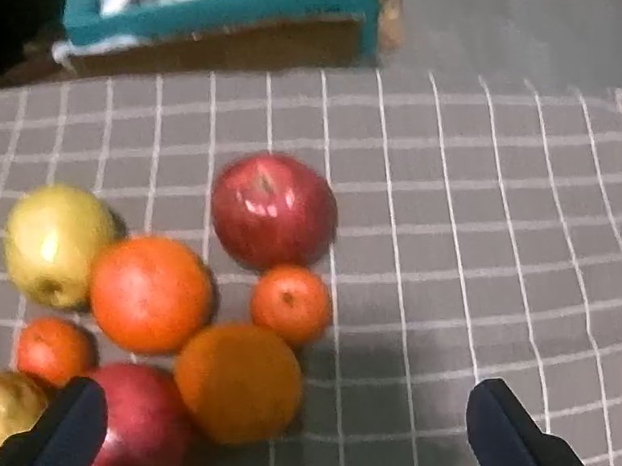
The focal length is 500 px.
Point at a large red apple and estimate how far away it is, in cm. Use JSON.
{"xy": [271, 206], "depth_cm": 26.0}
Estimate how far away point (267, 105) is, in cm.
34.0
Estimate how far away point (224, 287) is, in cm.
29.9
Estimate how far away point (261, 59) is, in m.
0.535
